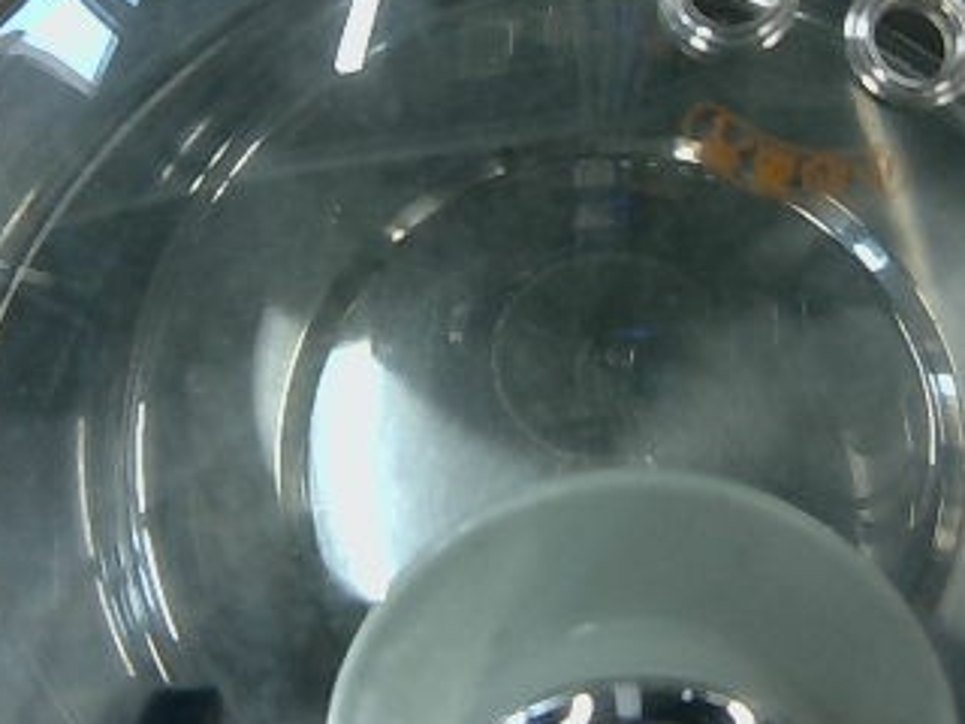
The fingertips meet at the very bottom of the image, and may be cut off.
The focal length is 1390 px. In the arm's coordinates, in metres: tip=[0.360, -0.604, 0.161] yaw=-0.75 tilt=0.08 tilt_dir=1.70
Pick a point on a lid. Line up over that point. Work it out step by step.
Lid: at (544, 233)
Where the gripper would land: (625, 713)
Gap right in the picture ≈ -0.014 m
Gap up in the picture ≈ 0.047 m
Picture right, in the arm's axes = (cos(yaw), sin(yaw)) = (cos(-0.75), sin(-0.75)) = (0.732, -0.682)
Picture up, in the arm's axes = (-sin(yaw), cos(yaw)) = (0.682, 0.732)
Move = gap right × picture right + gap up × picture up = -0.014 × (0.732, -0.682) + 0.047 × (0.682, 0.732) = (0.022, 0.044) m
Target = tip + move = (0.360, -0.604) + (0.022, 0.044) = (0.382, -0.560) m
Length of the move = √(0.022² + 0.044²) = 0.049 m
Lined up before moving (within 0.02 m)? 0.049 ≥ 0.02, so no
